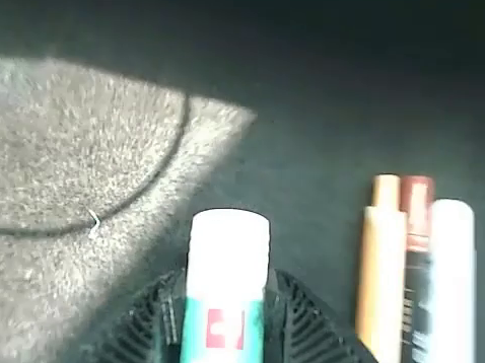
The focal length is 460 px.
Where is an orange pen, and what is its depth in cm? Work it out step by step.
Position in the image: (383, 271)
Opposite edges: (359, 276), (404, 278)
Span in the image = √((404 - 359)² + (278 - 276)²) = 45 px
Real span ≈ 1.5 cm
Depth = focal length × real span / span in the image = 460 × 1.5 / 45 = 15.3 cm
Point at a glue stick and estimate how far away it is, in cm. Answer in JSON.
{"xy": [222, 332], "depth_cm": 11.4}
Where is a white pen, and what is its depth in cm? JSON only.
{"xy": [452, 312], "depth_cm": 15.7}
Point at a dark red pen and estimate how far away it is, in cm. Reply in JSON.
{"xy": [416, 240], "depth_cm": 16.5}
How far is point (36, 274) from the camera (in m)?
0.156
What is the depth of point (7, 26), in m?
0.168
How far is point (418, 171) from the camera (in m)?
0.180
